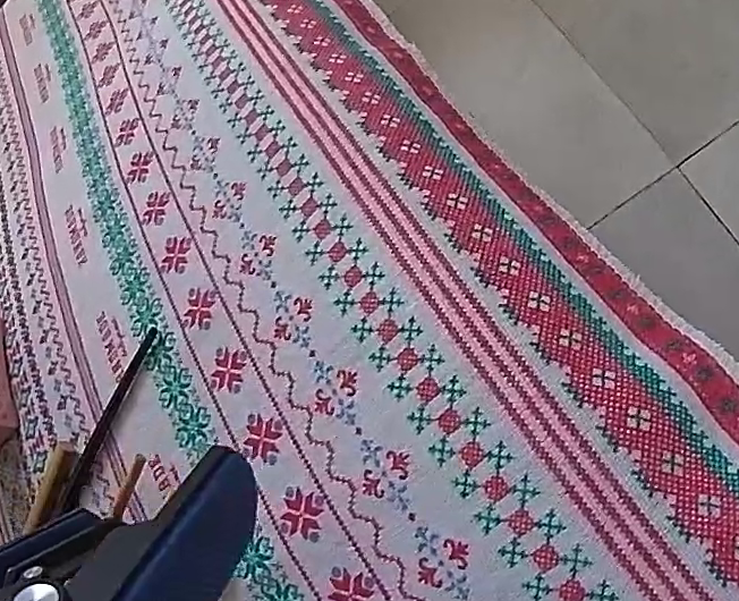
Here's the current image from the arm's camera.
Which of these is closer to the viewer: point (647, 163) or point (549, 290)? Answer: point (549, 290)
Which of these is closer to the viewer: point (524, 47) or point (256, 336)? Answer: point (256, 336)
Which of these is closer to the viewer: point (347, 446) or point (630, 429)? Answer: point (630, 429)
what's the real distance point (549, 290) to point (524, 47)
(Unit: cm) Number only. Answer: 39.8
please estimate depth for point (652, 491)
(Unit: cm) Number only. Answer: 15.7
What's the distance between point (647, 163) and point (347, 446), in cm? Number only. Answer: 34.5
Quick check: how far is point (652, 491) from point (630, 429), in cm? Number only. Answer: 1.8
